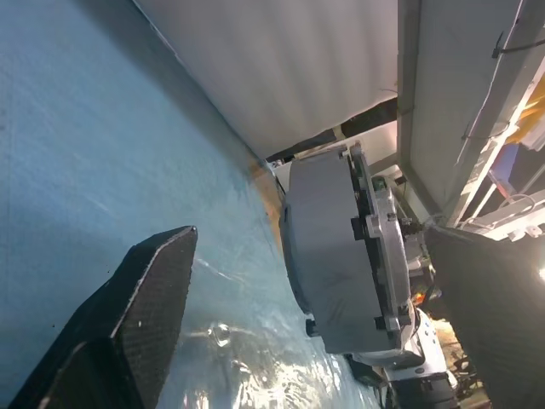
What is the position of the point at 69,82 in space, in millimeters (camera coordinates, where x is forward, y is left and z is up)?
(258, 162, 100)

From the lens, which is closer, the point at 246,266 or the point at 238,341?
the point at 238,341

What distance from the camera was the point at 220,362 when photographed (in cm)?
26.3

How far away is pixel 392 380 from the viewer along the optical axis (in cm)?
34.1

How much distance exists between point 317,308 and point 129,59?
0.419 m

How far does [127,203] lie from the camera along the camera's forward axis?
0.252m

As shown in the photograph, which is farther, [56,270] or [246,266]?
[246,266]

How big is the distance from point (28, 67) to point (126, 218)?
0.120 m

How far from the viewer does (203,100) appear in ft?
2.348

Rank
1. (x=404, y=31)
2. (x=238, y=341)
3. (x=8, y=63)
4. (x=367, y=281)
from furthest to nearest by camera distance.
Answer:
1. (x=404, y=31)
2. (x=238, y=341)
3. (x=8, y=63)
4. (x=367, y=281)

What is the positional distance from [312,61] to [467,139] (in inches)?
14.37

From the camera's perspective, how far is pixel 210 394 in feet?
0.758

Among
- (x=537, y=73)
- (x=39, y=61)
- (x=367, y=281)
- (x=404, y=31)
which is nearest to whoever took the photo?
(x=367, y=281)

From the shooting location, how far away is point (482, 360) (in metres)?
0.075

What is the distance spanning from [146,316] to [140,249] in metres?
0.017

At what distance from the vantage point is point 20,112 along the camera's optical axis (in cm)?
19.3

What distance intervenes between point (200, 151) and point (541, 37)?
0.451 metres

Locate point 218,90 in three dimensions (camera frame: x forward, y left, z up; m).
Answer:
(0.744, 0.126, 0.264)

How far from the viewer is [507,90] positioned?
17.99 inches

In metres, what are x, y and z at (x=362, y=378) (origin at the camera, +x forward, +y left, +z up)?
(0.798, -0.211, -0.411)

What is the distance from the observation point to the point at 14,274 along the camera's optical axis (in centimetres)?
14.0

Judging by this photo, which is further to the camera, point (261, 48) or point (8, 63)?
point (261, 48)

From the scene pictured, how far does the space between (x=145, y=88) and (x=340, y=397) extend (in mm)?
557
